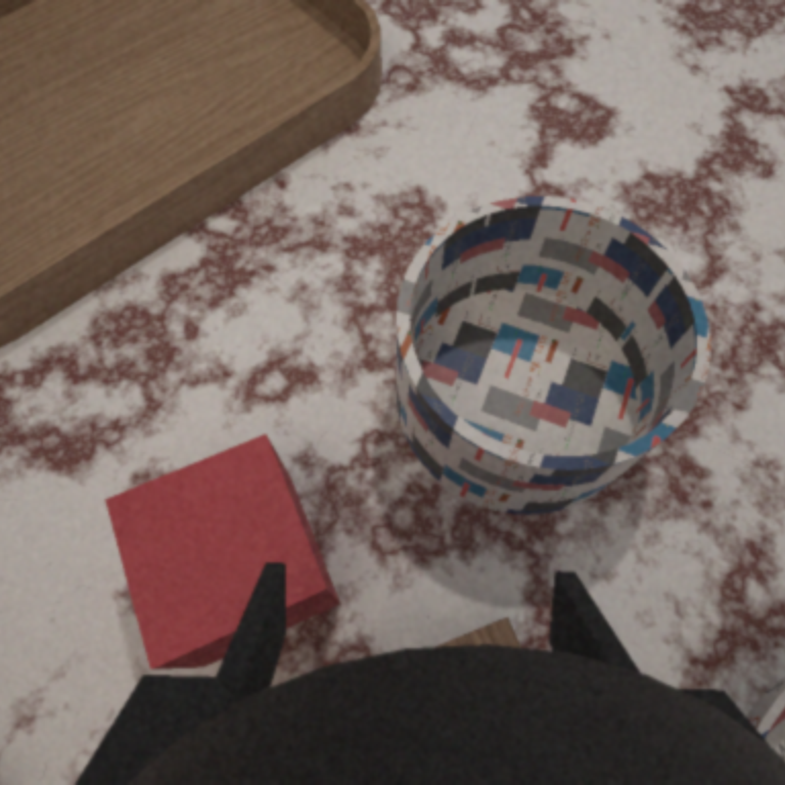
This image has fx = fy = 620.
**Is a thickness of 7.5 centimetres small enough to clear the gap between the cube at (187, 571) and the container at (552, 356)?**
no

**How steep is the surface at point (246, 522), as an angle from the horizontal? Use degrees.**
0

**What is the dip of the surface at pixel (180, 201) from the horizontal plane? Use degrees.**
89

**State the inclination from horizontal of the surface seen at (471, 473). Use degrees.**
90

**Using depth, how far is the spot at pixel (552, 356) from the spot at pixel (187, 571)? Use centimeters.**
17.2

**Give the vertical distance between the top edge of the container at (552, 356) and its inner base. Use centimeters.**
5.8

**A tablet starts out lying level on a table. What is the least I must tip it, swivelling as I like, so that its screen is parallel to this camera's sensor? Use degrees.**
23

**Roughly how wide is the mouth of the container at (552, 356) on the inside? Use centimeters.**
9.9

